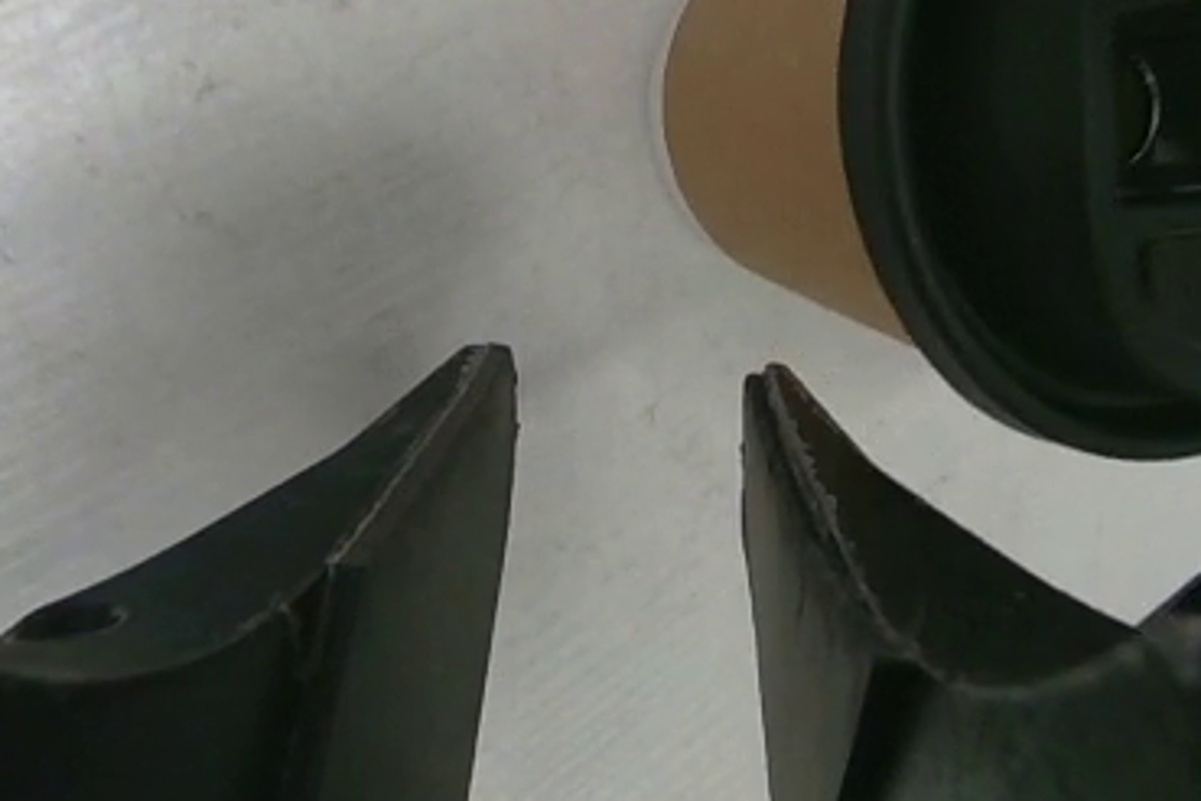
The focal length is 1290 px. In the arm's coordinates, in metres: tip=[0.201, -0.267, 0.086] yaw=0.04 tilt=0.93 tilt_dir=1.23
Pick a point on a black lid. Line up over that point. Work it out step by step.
Black lid: pixel (1153, 47)
Spot straight below the gripper: (449, 321)
Gap right in the image ≈ 0.049 m
Gap up in the image ≈ 0.039 m
Image right, in the arm's axes = (cos(yaw), sin(yaw)) = (cos(0.04), sin(0.04)) = (0.999, 0.040)
Image up, in the arm's axes = (-sin(yaw), cos(yaw)) = (-0.040, 0.999)
Move = gap right · image right + gap up · image up = 0.049 · (0.999, 0.040) + 0.039 · (-0.040, 0.999) = (0.047, 0.041) m
Goal = tip + move = (0.201, -0.267) + (0.047, 0.041) = (0.248, -0.226) m
Length of the move = √(0.047² + 0.041²) = 0.062 m
Lined up before moving (within 0.02 m)? 0.062 ≥ 0.02, so no
